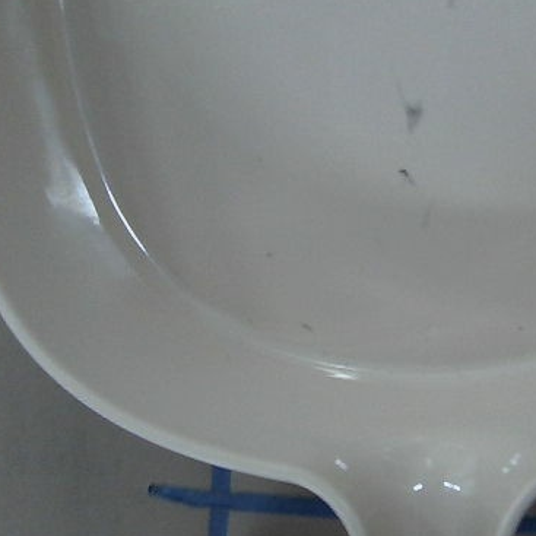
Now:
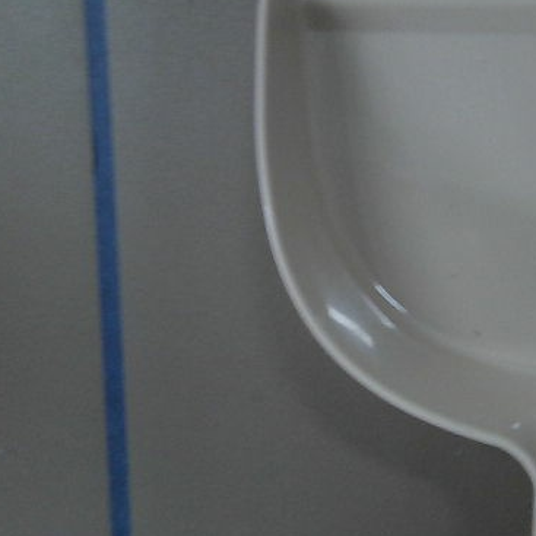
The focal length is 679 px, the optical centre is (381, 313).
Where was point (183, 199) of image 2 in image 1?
out of view
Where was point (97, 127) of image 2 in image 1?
out of view
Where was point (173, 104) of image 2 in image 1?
out of view
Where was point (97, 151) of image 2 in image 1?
out of view
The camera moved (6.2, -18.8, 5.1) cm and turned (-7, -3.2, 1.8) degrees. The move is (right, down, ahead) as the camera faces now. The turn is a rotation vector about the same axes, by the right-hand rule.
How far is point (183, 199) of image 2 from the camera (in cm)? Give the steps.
Same point in image 1: out of view, so can't triangulate
Depth by eye ~ 28.1 cm
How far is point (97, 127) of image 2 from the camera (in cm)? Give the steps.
Same point in image 1: out of view, so can't triangulate
Depth by eye ~ 28.6 cm
